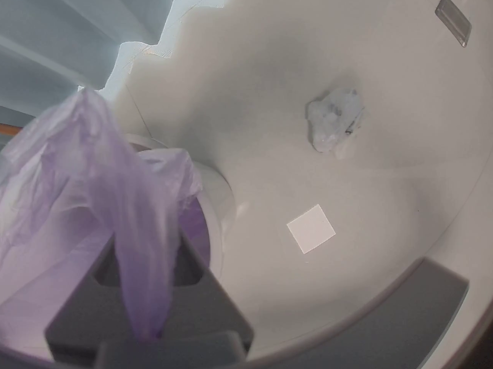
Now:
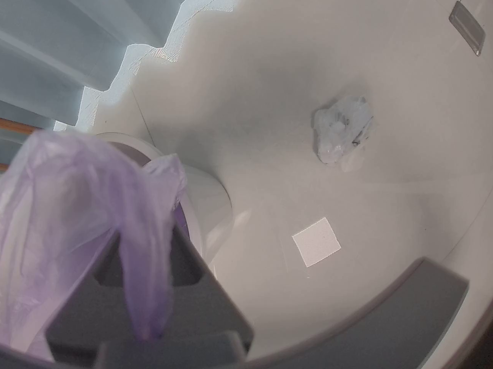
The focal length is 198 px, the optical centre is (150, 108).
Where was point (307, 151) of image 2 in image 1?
[302, 141]
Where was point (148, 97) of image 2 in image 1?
[144, 95]
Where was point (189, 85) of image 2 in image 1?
[184, 81]
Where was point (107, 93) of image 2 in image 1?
[102, 92]
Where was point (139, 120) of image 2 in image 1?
[136, 118]
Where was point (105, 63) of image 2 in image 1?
[99, 62]
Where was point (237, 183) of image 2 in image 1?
[236, 175]
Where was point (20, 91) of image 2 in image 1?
[15, 94]
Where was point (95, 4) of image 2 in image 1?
[89, 3]
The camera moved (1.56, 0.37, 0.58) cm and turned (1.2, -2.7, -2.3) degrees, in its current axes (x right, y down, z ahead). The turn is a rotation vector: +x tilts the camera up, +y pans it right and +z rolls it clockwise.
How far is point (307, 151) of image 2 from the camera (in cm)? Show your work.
In image 1: (302, 141)
Lens distortion: too large to triangulate
Depth ≈ 28.8 cm
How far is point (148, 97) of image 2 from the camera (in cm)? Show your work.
In image 1: (144, 95)
Lens distortion: small
Corrected for the turn = (144, 95) rotated by (-1.2, 2.7, 2.3) degrees = (154, 99)
Disparity in x = 154 − 148 = 6 px, too small to triangulate
Depth ≈ 54.3 cm
